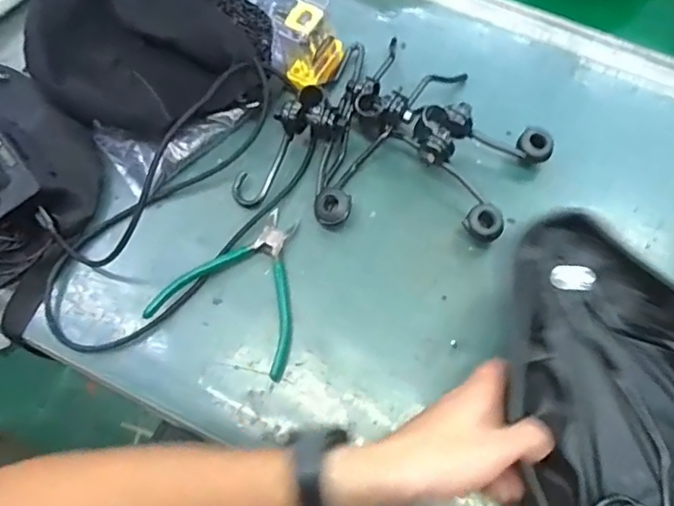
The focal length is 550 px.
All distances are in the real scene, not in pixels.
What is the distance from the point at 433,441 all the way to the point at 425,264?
20.5cm

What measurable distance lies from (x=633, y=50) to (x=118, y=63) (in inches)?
20.79

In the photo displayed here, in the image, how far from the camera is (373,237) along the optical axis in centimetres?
51.9

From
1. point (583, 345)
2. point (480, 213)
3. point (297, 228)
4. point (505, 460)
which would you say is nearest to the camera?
point (505, 460)

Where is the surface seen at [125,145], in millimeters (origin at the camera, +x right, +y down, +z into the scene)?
(-204, -105, 567)

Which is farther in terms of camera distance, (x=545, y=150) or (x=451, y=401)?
(x=545, y=150)

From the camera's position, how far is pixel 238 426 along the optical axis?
1.531ft

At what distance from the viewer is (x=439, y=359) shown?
1.535 feet

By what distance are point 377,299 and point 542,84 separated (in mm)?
290

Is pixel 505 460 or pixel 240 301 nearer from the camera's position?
pixel 505 460

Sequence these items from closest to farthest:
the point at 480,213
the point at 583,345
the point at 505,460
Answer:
the point at 505,460
the point at 583,345
the point at 480,213

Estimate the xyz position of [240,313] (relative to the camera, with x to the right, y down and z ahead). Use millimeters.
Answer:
(-84, 55, 505)

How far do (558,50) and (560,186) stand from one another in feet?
0.524

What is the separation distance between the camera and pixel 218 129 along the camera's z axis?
0.568 m

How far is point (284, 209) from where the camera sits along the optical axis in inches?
21.03

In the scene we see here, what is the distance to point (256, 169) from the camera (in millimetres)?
549

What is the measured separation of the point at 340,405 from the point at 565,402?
0.186 metres

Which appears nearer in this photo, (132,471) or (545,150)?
(132,471)

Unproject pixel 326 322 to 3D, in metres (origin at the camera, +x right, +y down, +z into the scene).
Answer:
(-0.007, 0.063, 0.491)

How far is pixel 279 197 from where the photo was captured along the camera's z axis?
0.541 m

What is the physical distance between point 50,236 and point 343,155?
0.278m

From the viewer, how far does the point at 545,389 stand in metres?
0.376

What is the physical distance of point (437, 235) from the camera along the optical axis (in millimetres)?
505
